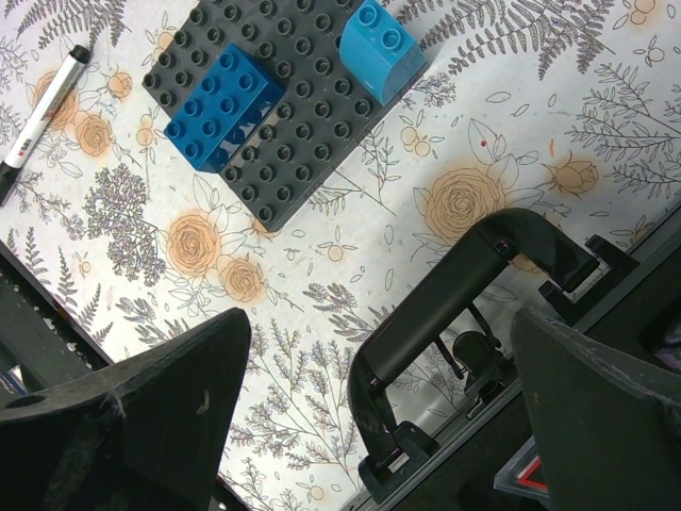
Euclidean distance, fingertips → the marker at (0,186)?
The marker at (0,186) sits 33.1 centimeters from the gripper's fingertips.
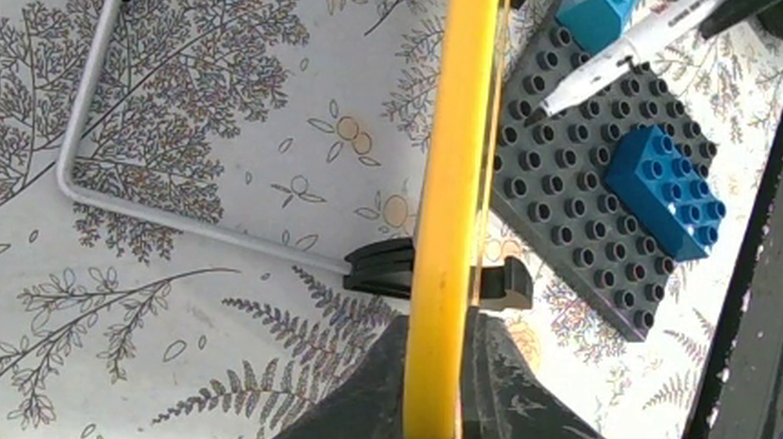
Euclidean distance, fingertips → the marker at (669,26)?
The marker at (669,26) sits 11.3 centimeters from the gripper's fingertips.
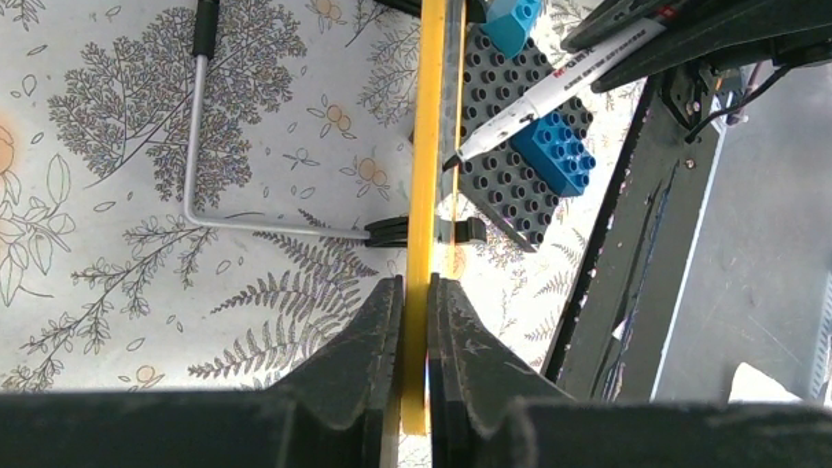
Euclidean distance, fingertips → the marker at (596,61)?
The marker at (596,61) sits 9.4 centimeters from the gripper's fingertips.
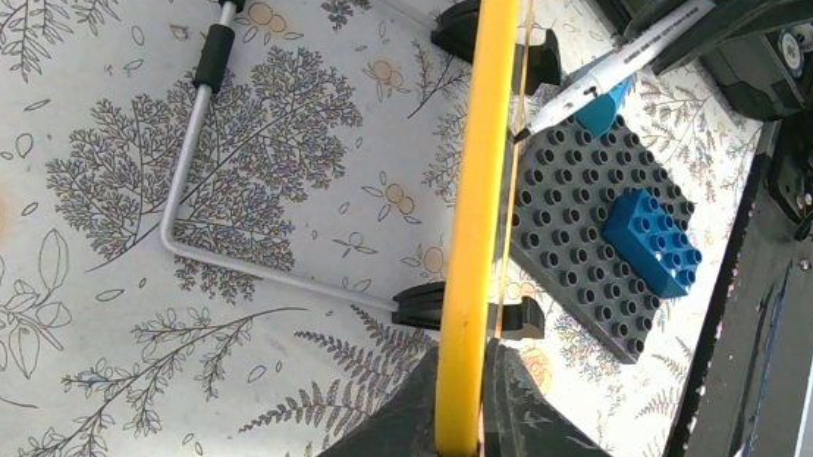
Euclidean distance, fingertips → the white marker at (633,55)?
The white marker at (633,55) sits 13.1 centimeters from the gripper's fingertips.
